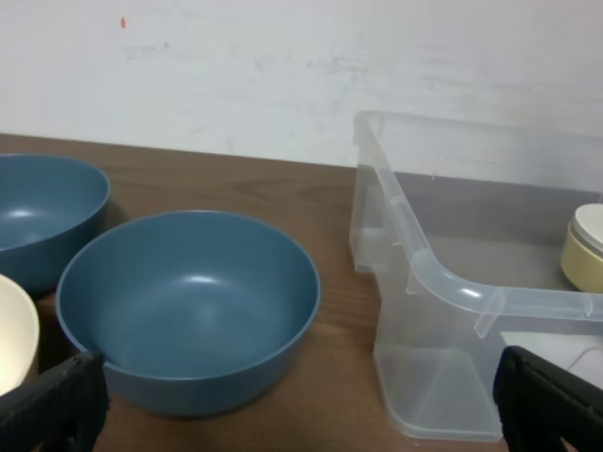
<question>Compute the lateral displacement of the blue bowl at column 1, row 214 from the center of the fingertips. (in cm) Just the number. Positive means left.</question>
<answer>+28.5</answer>
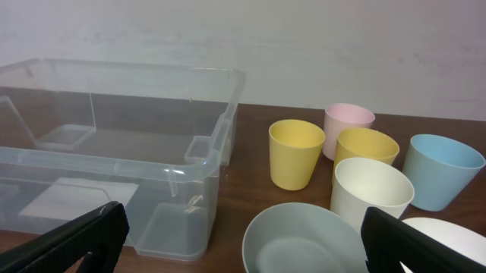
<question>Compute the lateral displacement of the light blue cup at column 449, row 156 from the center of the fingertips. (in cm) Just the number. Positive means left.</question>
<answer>-27.9</answer>
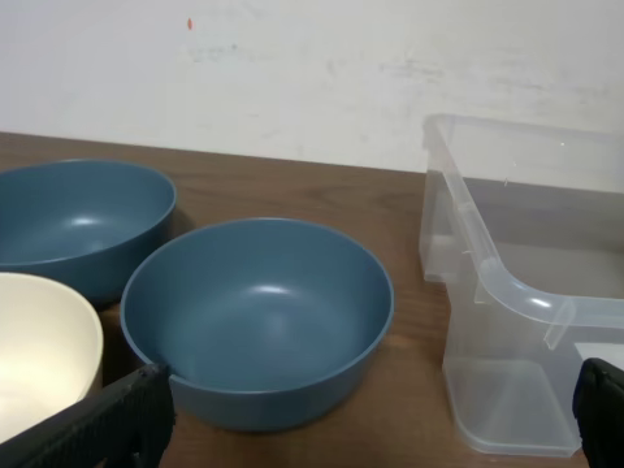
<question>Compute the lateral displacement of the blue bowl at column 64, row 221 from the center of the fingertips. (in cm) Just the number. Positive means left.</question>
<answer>+28.6</answer>
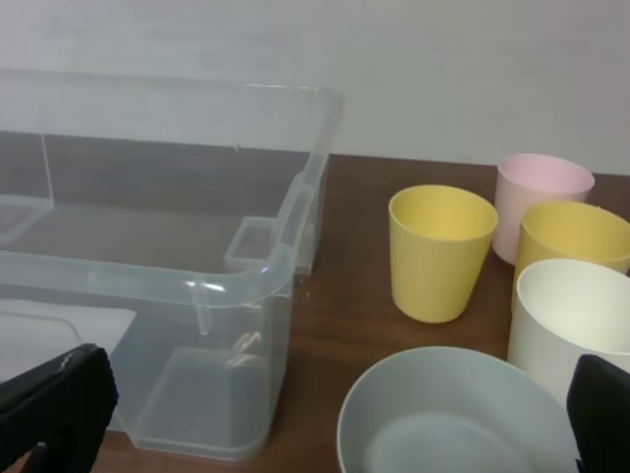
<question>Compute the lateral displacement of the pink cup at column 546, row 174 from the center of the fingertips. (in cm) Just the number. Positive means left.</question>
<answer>-18.6</answer>
